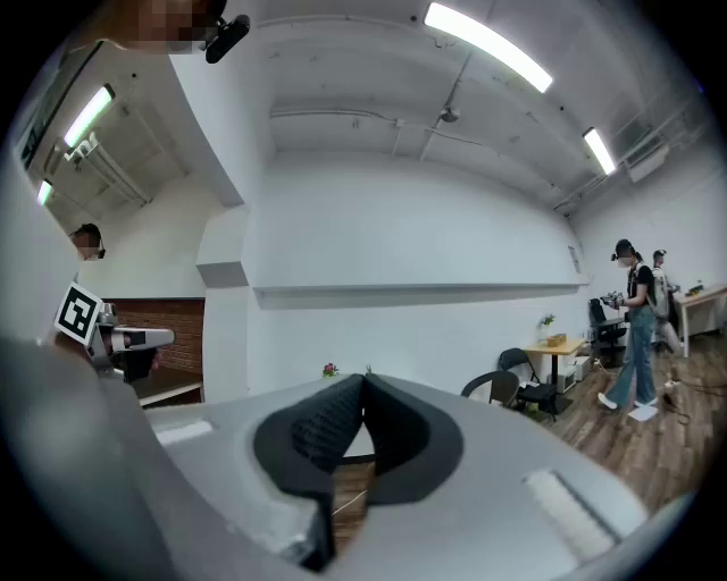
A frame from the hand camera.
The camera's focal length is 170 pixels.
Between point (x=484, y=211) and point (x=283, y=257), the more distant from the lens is point (x=484, y=211).
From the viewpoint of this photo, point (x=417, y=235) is 1.49 m away.
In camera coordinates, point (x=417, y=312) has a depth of 1.47 m.
